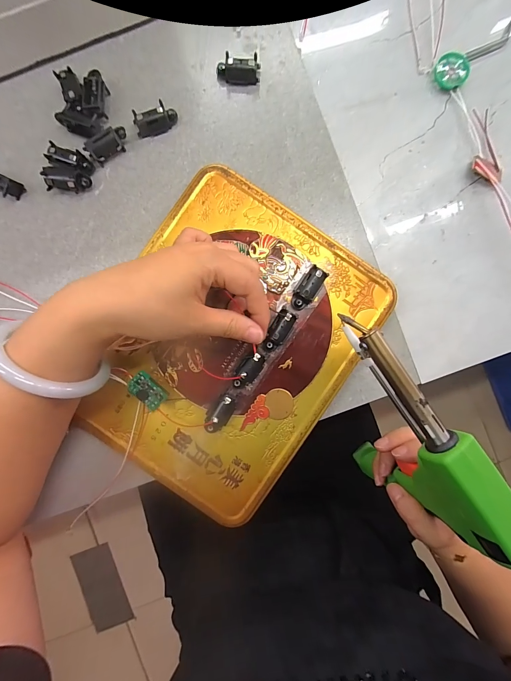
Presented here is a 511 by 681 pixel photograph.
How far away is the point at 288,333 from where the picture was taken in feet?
0.784

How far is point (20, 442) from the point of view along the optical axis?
177 millimetres

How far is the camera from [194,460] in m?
0.237

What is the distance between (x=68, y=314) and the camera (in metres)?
0.161

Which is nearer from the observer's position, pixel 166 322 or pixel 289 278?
pixel 166 322

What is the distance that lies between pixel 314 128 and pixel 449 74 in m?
0.121

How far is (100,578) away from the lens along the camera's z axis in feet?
3.384

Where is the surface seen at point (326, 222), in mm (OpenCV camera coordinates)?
(61, -101, 255)

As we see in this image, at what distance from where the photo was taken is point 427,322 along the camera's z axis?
0.838ft

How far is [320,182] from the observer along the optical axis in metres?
0.256

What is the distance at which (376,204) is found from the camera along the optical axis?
25.7 cm

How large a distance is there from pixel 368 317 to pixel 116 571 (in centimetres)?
126.8

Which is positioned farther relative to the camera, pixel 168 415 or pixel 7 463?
pixel 168 415

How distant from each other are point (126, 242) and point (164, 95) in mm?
129

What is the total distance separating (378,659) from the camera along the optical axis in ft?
0.667

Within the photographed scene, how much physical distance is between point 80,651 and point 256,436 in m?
1.378

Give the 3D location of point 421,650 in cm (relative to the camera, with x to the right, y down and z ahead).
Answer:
(11.6, 21.5, 20.8)

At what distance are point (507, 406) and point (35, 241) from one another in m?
1.306

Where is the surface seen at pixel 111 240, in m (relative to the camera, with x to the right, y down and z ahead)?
(-0.122, -0.085, 0.254)

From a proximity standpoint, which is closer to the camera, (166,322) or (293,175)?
(166,322)

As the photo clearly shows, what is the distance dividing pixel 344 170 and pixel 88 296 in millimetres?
228
